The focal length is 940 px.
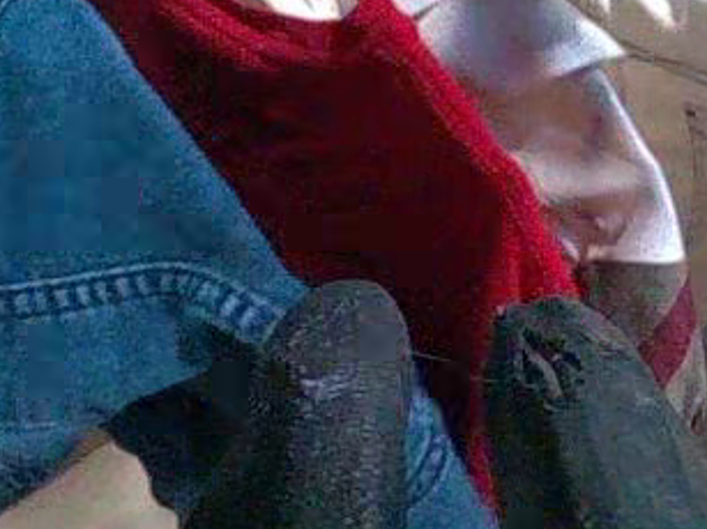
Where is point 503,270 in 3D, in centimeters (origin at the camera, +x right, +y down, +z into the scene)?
(3.9, 0.2, 24.1)

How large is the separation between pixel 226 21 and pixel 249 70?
1.7 centimetres

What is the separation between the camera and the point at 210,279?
0.23 metres

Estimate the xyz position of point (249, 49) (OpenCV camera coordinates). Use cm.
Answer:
(-2.9, -6.0, 26.3)

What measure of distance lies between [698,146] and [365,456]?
0.32 metres

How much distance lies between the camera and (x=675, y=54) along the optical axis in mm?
339

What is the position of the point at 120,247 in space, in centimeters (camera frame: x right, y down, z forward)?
(-5.7, -0.4, 23.1)

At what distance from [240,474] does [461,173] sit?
0.583 ft

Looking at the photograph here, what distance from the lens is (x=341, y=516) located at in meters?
0.06

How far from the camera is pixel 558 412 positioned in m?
0.07

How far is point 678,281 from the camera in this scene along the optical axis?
1.072 feet

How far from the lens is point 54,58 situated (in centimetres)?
22.4

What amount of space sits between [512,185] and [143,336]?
0.326 ft

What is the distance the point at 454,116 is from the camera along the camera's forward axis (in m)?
0.23

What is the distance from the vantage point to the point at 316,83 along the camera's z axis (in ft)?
0.83

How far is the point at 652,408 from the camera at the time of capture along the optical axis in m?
0.07
